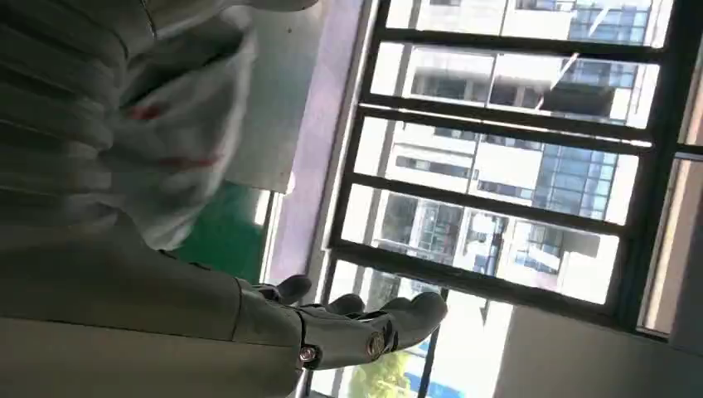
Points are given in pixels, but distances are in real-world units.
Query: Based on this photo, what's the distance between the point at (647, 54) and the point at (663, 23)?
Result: ~0.23 m
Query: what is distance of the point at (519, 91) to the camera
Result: ~2.86 m
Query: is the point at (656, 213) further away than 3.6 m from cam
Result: No
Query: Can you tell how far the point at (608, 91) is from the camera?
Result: ~2.67 m
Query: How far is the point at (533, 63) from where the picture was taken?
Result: ~2.84 m
